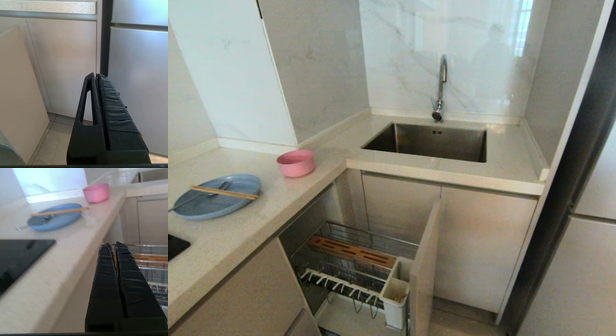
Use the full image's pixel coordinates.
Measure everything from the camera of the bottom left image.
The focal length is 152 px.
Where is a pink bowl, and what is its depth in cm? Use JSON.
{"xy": [96, 192], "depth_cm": 61.3}
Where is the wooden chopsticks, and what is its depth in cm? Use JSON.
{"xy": [60, 212], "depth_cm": 53.7}
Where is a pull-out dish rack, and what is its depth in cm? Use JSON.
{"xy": [160, 247], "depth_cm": 87.3}
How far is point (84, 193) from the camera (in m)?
0.635
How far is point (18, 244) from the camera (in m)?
0.447
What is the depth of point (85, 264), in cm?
34.9
